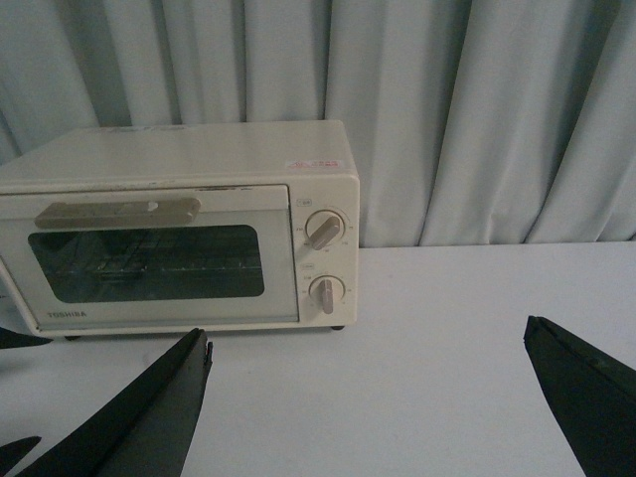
Looking at the handle at column 117, row 211 and the point at column 367, row 55, the one further back is the point at column 367, row 55.
A string stretched from the handle at column 117, row 211 to the point at column 389, row 342 would measure 0.313 metres.
The picture puts the point at column 492, row 130 at a depth of 0.513 metres.
The distance from the camera to the point at column 450, row 68 is 0.490 metres.
